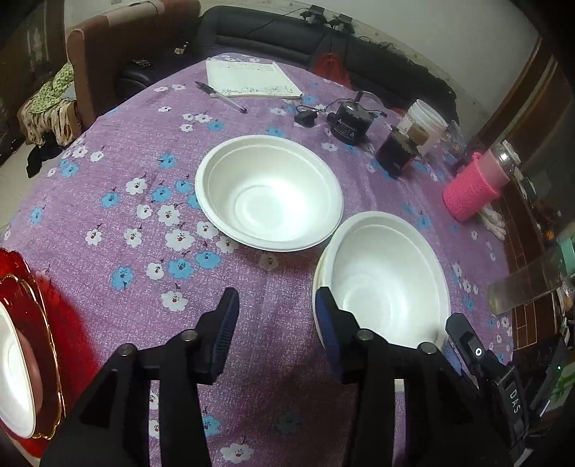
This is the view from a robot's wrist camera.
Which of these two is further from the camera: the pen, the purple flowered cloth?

the pen

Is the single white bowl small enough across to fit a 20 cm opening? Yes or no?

yes

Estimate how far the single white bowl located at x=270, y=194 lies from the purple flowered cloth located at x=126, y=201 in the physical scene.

15.5 cm

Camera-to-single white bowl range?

23.2 cm

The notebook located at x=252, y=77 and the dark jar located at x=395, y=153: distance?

31.6 cm

